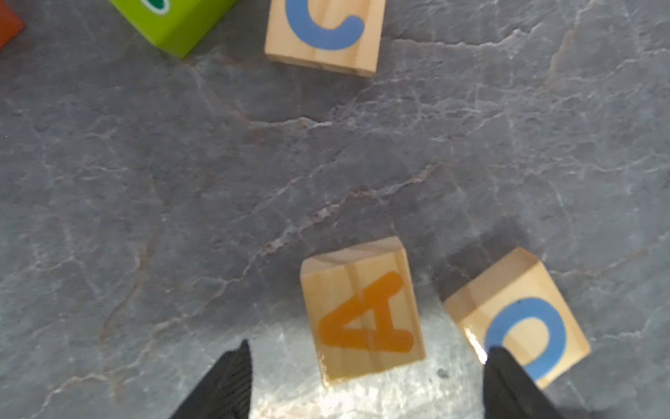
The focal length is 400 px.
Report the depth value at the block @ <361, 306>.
114 millimeters.
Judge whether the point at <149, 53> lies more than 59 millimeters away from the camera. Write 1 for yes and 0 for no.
1
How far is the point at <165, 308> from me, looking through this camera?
127 millimeters.
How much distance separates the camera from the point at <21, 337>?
127 millimeters.
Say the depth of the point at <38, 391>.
130 millimeters.
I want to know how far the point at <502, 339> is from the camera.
118 millimeters.
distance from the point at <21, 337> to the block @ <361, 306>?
98 millimeters.
